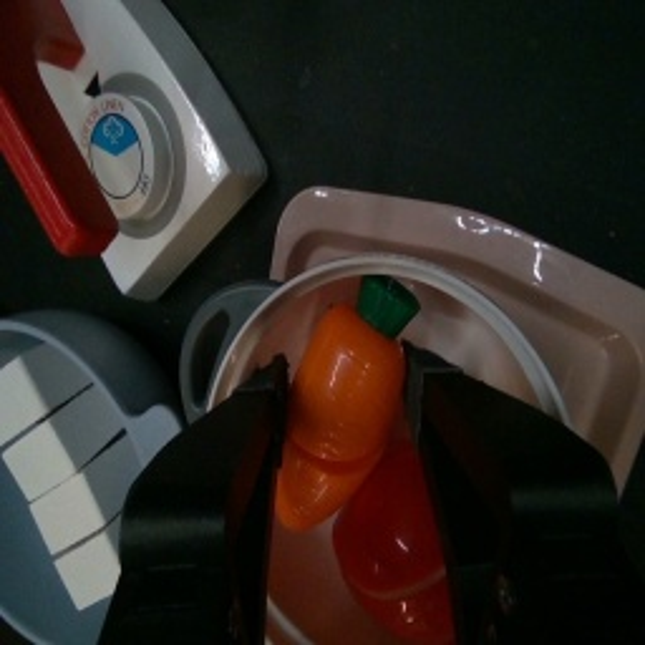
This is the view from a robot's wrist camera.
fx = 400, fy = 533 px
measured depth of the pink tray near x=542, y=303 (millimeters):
155
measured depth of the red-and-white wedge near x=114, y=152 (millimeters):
154
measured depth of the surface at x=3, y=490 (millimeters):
209
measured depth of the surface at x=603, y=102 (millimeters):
144
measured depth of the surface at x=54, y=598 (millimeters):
201
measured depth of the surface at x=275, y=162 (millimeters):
179
